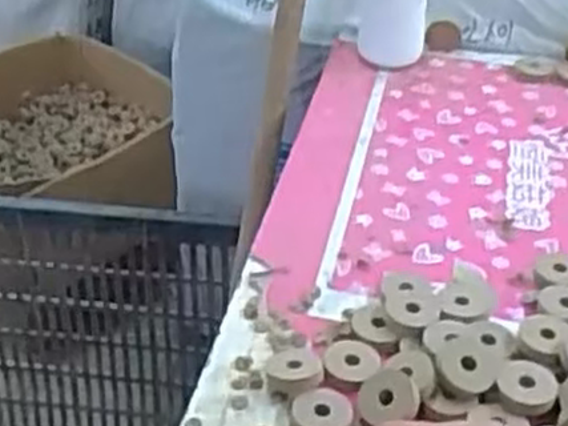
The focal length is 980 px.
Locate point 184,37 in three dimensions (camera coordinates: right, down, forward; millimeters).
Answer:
(-111, -195, 1080)

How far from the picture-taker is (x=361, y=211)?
0.735 meters

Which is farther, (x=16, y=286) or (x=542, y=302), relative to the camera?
(x=16, y=286)

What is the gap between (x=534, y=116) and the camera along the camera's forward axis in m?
0.848

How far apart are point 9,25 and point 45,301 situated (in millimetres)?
771

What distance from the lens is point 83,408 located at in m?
1.332

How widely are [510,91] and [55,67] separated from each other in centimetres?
102.4

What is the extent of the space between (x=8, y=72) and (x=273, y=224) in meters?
1.120

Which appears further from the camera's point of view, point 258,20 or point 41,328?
point 41,328

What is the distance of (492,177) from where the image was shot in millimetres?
778

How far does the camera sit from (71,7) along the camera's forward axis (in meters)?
1.812

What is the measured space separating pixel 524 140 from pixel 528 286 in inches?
7.72

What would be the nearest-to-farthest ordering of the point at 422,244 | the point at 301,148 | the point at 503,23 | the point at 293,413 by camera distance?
the point at 293,413, the point at 422,244, the point at 301,148, the point at 503,23

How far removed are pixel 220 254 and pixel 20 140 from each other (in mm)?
642

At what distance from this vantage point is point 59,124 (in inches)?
66.02

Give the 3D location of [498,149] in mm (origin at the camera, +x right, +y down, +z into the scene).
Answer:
(177, -52, 810)

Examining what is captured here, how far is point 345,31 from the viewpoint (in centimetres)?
94.7

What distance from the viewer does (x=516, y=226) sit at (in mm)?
726

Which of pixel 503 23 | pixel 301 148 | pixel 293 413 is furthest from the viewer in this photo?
pixel 503 23

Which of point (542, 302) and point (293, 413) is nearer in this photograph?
point (293, 413)

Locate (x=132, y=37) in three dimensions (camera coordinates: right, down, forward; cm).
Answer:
(-29.1, -33.6, 185.8)

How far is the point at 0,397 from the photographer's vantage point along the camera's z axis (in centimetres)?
132.9

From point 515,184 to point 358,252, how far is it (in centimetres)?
15.6
